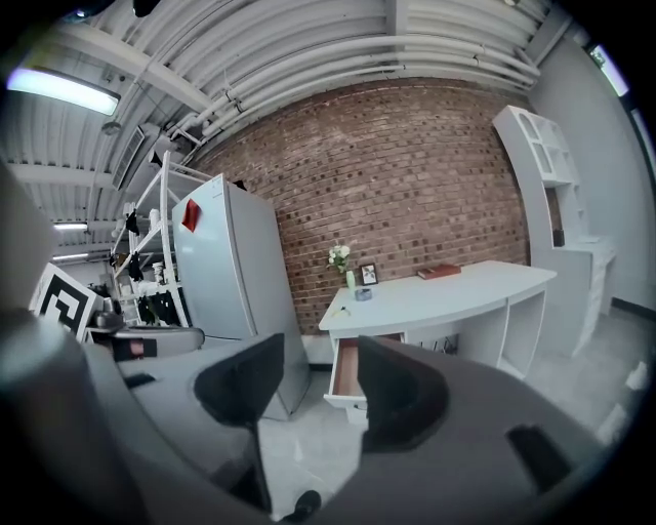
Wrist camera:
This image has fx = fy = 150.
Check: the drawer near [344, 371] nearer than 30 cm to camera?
no
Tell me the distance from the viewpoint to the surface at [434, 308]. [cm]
51.3 cm
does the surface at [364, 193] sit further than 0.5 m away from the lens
yes
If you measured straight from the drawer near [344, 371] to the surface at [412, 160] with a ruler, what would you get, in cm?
144.9 cm
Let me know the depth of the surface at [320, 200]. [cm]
112.8 cm
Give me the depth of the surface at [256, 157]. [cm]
119.4 cm
